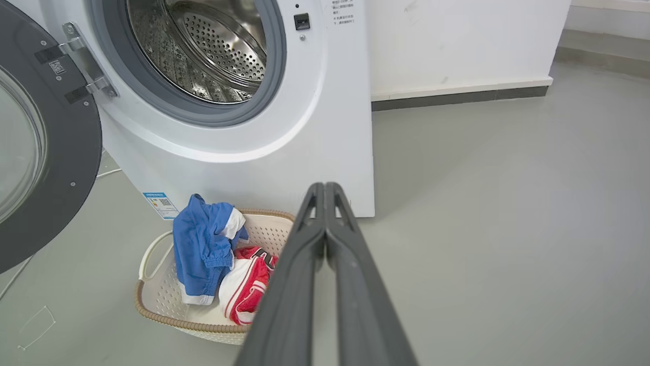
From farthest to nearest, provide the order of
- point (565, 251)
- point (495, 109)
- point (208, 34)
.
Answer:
point (495, 109) → point (208, 34) → point (565, 251)

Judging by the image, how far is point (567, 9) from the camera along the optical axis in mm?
831

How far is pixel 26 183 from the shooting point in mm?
428

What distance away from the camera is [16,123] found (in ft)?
1.313

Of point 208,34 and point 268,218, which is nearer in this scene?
point 268,218

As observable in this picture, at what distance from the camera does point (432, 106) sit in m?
1.096

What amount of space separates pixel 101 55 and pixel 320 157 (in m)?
0.453

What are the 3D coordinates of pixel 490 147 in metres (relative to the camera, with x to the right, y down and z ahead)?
(0.519, -0.112, 0.860)

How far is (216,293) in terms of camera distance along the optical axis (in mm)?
599

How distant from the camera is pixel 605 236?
23.21 inches

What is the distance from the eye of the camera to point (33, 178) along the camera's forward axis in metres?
0.435

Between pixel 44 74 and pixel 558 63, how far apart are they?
1.741 m

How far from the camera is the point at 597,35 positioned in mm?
1215

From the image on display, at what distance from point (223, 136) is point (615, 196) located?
94.6 cm

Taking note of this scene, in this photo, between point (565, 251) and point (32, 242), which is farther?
point (565, 251)

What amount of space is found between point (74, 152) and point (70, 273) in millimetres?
488

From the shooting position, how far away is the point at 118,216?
901 mm

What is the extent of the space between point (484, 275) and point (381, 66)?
30.69 inches

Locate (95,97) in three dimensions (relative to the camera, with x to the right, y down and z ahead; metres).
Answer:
(-0.456, -0.169, 0.517)

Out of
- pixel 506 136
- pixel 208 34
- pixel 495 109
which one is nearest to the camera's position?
pixel 208 34

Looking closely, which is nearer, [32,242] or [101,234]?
[32,242]

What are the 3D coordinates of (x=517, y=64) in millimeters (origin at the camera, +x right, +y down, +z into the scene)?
(696, -427, 969)

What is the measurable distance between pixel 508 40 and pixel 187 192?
1.130 meters
